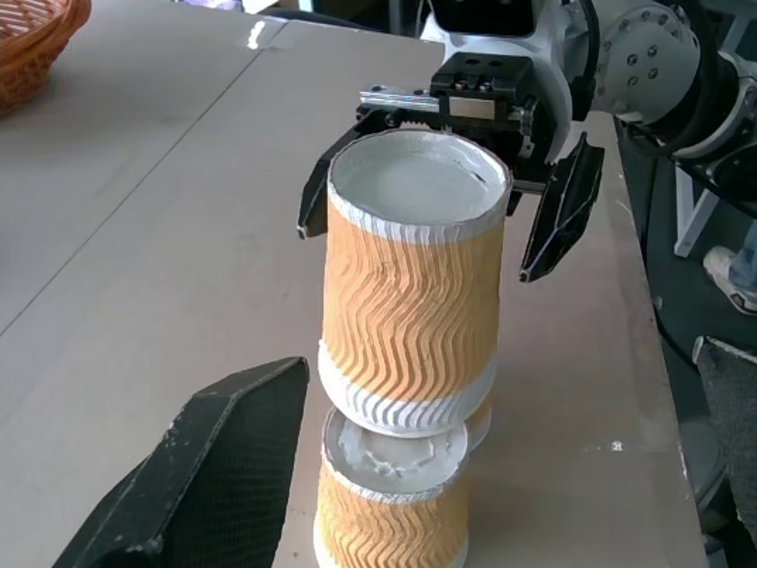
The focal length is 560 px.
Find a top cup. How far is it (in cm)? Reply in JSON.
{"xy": [418, 197], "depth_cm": 15.9}
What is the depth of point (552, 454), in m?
0.295
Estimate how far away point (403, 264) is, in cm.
15.1
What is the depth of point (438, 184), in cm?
16.4
